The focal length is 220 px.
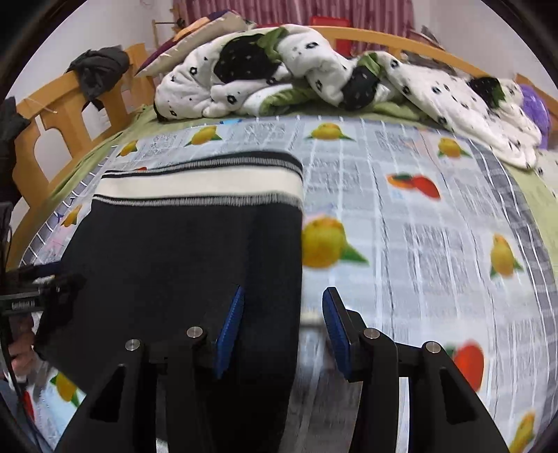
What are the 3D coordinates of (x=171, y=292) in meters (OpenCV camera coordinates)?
(-0.084, 0.041, 0.143)

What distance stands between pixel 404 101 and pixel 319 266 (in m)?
0.524

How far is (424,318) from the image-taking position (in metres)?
0.143

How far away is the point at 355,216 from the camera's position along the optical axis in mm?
219

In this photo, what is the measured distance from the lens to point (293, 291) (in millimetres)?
127

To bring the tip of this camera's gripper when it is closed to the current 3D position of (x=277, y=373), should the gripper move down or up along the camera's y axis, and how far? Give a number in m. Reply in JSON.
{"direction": "down", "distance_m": 0.041}

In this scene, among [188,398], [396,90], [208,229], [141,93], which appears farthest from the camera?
[141,93]

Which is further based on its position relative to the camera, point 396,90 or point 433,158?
point 396,90

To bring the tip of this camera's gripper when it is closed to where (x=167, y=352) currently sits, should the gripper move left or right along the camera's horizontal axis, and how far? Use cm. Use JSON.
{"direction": "left", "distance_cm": 4.7}

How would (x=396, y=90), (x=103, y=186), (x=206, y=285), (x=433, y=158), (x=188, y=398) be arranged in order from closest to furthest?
1. (x=188, y=398)
2. (x=206, y=285)
3. (x=103, y=186)
4. (x=433, y=158)
5. (x=396, y=90)

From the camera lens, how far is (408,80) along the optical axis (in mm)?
349

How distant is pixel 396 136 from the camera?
327 millimetres

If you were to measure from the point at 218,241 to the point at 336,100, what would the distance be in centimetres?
38.8

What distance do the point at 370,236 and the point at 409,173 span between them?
14.6 centimetres

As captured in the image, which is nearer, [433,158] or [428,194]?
[428,194]

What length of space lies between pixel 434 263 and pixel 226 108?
0.522 meters

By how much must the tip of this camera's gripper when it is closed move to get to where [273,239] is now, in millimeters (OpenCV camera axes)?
(-7, -36, 14)

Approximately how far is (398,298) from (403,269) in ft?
0.100

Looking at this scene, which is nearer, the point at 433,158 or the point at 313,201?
the point at 313,201

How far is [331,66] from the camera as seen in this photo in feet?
0.996

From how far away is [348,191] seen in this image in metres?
0.244

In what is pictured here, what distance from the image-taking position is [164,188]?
19.5 centimetres

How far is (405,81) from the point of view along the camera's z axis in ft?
1.159

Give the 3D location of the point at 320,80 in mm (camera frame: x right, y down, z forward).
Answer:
(74, -314, 340)

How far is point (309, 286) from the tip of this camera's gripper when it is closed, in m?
0.053

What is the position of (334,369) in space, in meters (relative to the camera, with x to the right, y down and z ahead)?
(0.037, 0.094, 0.130)

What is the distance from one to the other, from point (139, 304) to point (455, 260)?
300 mm
